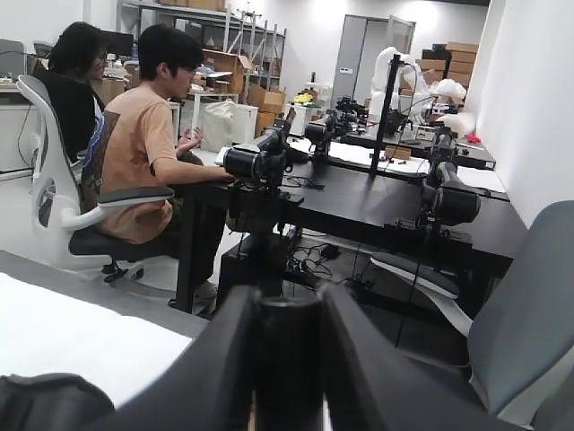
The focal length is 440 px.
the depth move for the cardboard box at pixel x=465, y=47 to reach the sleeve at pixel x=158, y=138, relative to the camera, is closer
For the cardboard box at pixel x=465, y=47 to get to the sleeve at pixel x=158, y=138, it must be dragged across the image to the left.
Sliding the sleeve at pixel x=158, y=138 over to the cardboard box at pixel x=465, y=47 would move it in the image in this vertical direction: up.
